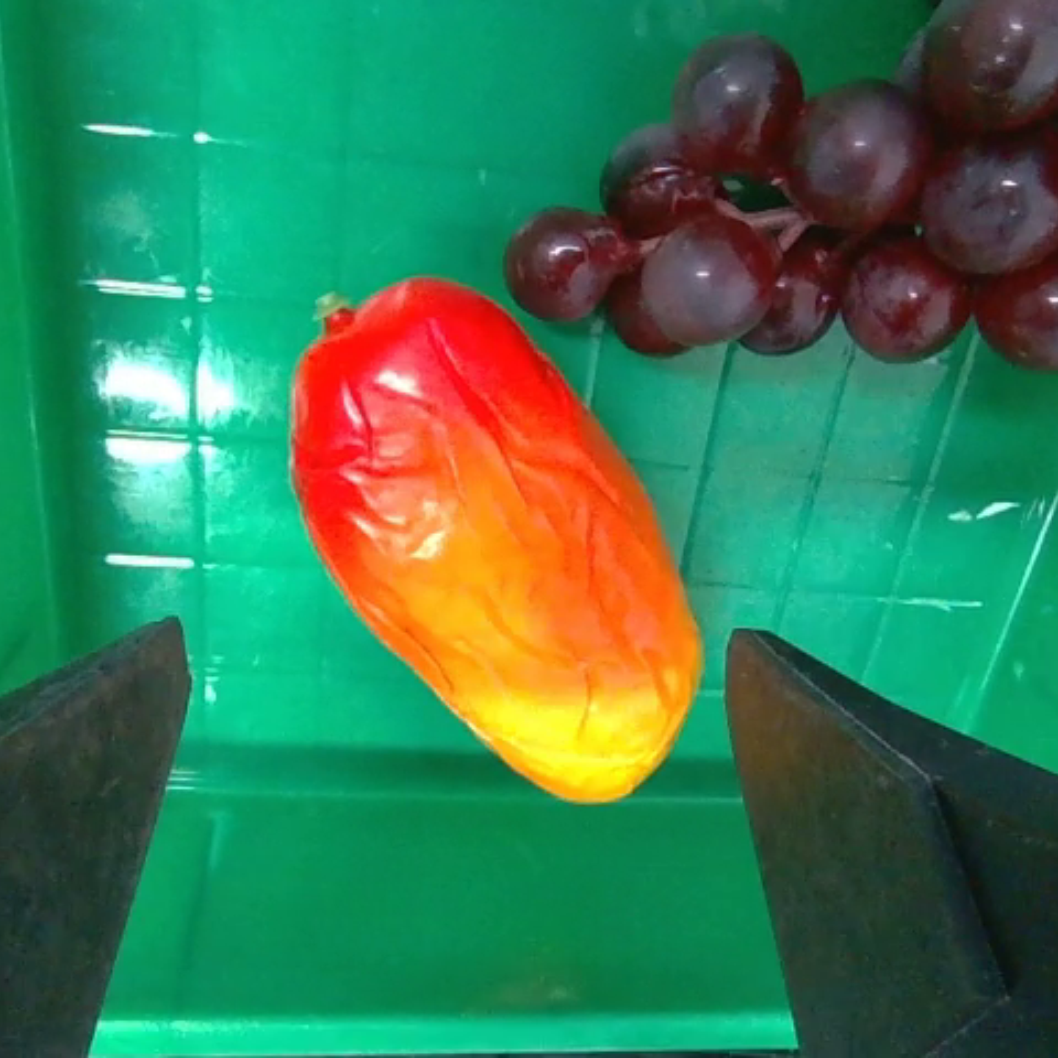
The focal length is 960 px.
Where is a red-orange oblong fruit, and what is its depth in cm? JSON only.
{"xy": [479, 519], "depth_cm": 15.0}
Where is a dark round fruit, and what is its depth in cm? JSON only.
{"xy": [1050, 307], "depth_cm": 14.0}
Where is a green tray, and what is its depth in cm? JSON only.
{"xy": [45, 197], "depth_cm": 16.4}
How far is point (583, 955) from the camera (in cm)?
19.9
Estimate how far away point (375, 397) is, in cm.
14.7
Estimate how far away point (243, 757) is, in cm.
22.3
